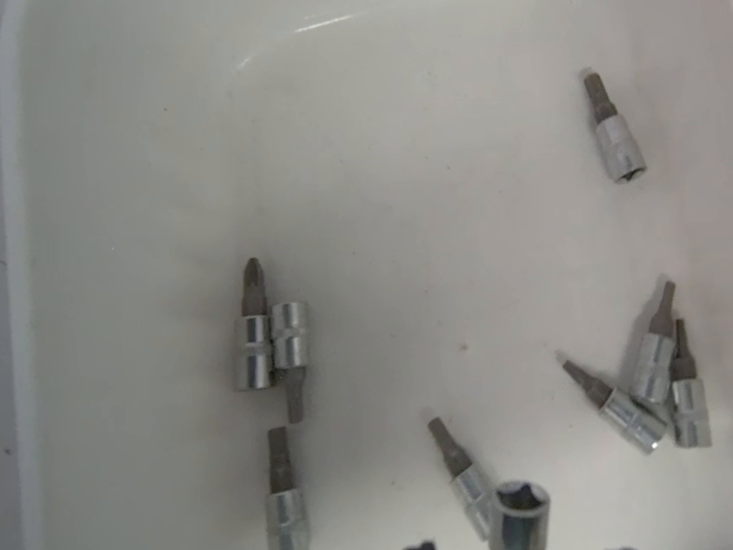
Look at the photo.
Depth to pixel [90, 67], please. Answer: 0.169 metres
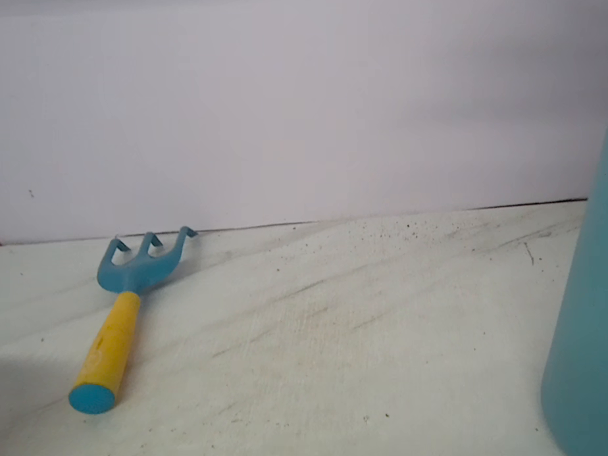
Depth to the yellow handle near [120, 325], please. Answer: 0.357 metres
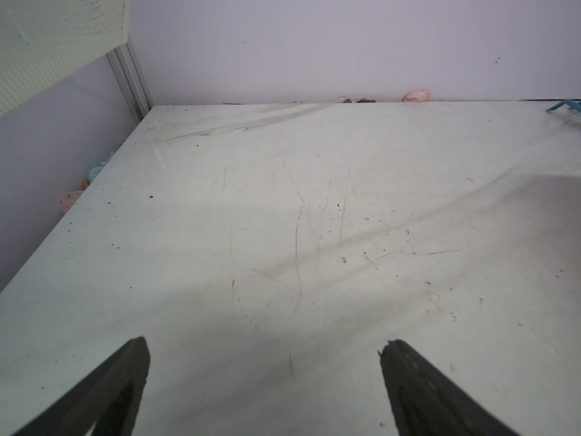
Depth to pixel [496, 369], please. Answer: 0.168 metres
